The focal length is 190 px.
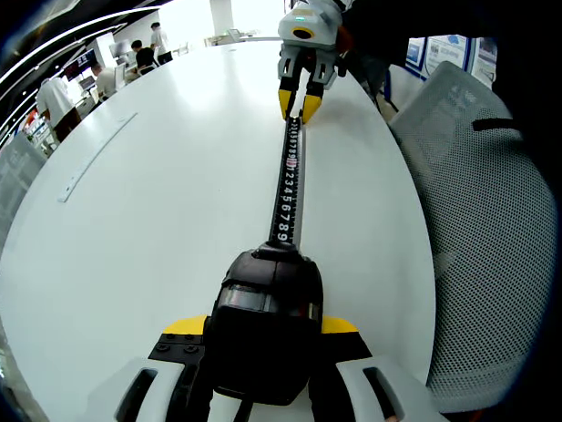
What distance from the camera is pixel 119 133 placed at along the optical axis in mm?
320

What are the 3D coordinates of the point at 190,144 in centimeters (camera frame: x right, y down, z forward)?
(-13.0, -9.9, 24.9)

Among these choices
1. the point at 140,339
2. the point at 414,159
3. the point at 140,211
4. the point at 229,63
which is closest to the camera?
the point at 140,339

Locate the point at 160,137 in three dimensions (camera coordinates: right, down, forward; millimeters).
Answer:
(-209, -134, 275)

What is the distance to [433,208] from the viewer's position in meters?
0.18

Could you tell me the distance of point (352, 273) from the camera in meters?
0.15

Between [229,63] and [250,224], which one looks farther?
[229,63]

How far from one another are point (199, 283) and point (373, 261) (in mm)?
152

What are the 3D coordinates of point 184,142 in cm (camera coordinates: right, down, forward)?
(-14.5, -10.6, 25.4)

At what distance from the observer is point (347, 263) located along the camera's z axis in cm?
15.1

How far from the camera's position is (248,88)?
1.177 feet

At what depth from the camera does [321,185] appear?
0.20 meters

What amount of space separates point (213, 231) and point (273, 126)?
0.577 feet

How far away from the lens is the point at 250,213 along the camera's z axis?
18.0cm

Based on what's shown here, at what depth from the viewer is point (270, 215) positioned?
7.02 inches

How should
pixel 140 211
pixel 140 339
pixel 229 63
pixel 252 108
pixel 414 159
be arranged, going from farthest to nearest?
1. pixel 229 63
2. pixel 252 108
3. pixel 414 159
4. pixel 140 211
5. pixel 140 339

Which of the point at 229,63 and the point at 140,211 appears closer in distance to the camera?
the point at 140,211

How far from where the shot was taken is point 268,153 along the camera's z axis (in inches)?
8.93

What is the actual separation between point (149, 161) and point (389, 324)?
1.162ft

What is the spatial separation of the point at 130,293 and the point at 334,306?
0.621ft

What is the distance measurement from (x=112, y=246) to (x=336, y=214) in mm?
254

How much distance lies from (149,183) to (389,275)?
0.956 feet

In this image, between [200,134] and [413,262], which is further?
[200,134]
